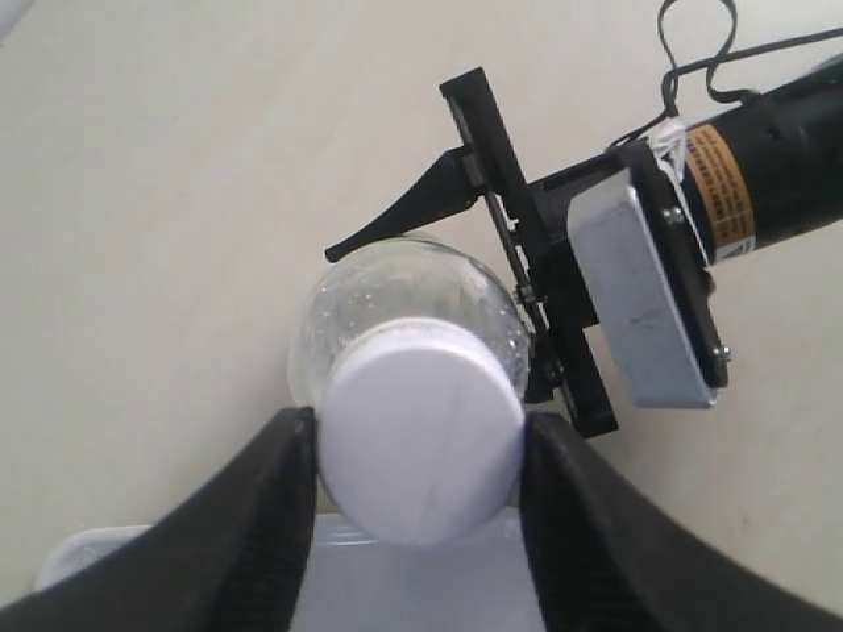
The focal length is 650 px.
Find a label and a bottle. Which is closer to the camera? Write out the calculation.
Label: at (713, 165), depth ≈ 23.9 cm
Bottle: at (411, 348), depth ≈ 10.9 cm
Compare the depths: 10.9 < 23.9
Answer: bottle
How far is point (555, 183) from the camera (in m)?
0.250
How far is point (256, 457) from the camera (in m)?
0.095
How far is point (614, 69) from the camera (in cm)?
35.6
